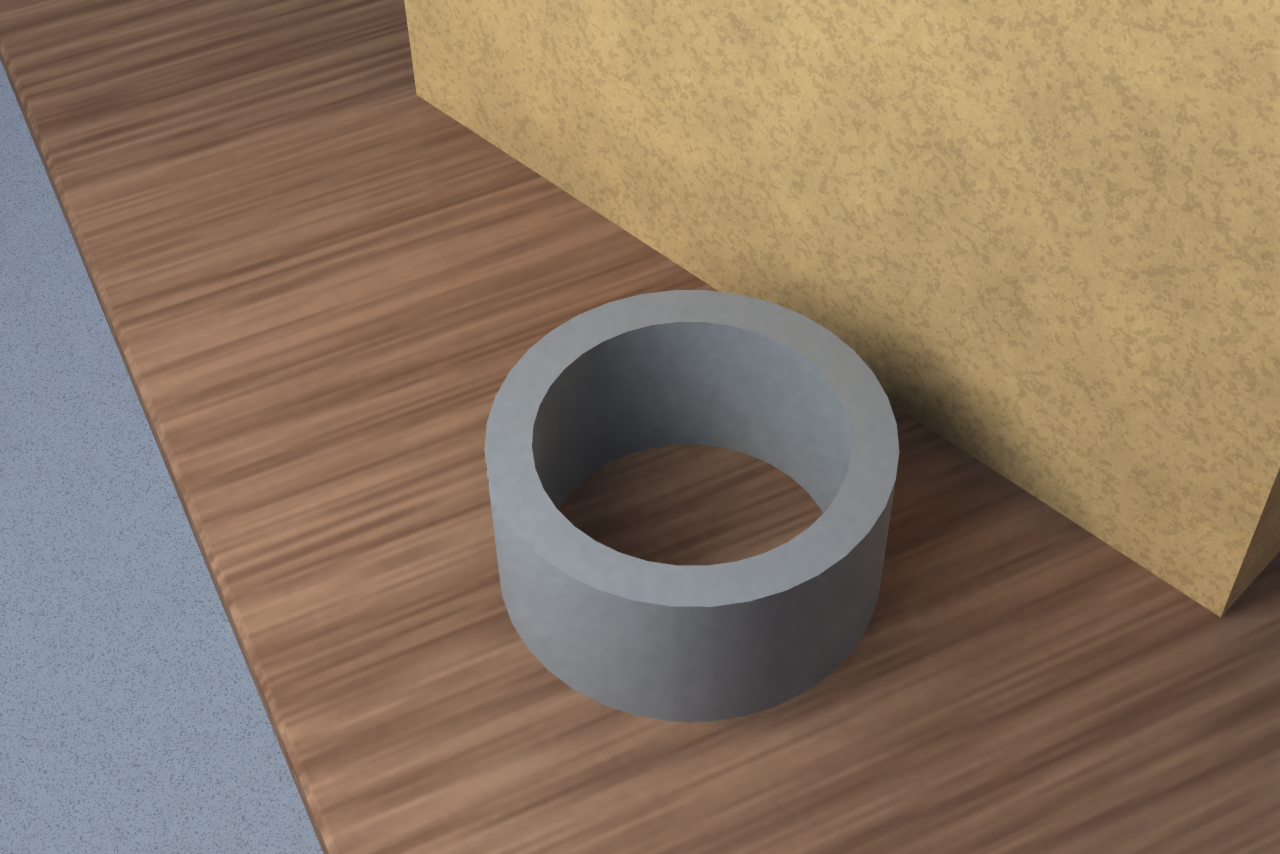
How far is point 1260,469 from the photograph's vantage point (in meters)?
0.423

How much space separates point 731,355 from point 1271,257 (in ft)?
0.460

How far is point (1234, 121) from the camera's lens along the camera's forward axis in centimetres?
37.1

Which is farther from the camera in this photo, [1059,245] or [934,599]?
[934,599]

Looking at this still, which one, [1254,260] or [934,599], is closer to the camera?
[1254,260]

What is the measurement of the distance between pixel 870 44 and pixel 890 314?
0.082m

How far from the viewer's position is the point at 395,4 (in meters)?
0.631

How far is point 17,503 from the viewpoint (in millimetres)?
1263

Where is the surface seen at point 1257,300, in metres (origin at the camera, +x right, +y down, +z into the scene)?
(0.132, -0.027, 0.394)

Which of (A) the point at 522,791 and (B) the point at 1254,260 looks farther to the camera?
(A) the point at 522,791

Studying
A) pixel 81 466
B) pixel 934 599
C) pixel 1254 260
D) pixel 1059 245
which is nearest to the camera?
pixel 1254 260

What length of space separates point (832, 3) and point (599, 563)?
142mm

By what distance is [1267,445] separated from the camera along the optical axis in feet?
1.369

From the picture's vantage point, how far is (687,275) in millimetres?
544

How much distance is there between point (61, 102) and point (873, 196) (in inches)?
11.18

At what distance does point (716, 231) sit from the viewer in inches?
20.60

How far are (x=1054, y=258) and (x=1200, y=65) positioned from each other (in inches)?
2.83

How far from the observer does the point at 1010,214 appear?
433 mm

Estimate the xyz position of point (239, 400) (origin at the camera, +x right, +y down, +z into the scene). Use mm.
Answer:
(-111, -7, 515)

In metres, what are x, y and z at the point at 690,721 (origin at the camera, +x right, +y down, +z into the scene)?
(0.012, 0.071, 0.446)

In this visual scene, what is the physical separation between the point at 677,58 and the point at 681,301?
68 mm

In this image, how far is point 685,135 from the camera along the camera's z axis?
507 millimetres

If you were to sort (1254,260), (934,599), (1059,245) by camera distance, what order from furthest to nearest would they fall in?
1. (934,599)
2. (1059,245)
3. (1254,260)
